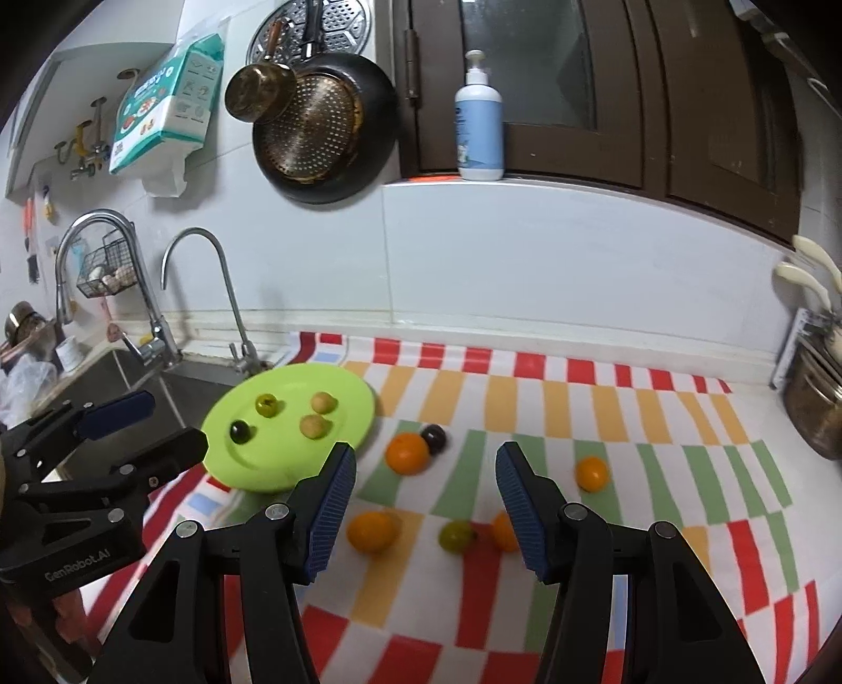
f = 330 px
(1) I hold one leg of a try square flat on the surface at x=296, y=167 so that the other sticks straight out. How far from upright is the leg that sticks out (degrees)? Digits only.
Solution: 83
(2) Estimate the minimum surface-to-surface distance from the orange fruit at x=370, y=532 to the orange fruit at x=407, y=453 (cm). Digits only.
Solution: 4.3
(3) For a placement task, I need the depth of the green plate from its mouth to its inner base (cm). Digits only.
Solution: 1.5
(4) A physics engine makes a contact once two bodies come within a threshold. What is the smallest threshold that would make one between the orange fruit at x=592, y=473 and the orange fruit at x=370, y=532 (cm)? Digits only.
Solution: 16.6
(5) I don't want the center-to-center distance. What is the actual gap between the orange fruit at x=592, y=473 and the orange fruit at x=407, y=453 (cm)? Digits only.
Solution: 13.9
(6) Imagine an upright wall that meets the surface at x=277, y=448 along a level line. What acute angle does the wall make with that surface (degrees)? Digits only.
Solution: 89
